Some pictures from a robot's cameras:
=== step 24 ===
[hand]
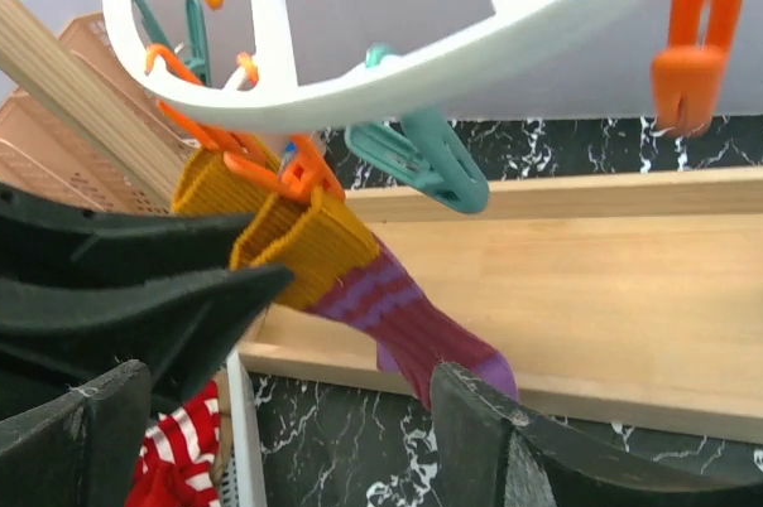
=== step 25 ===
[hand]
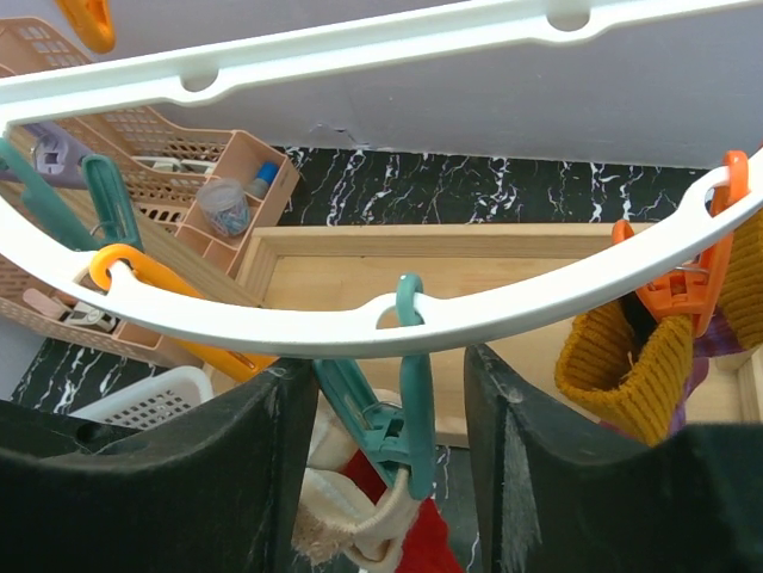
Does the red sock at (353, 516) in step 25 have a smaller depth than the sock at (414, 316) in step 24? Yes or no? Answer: Yes
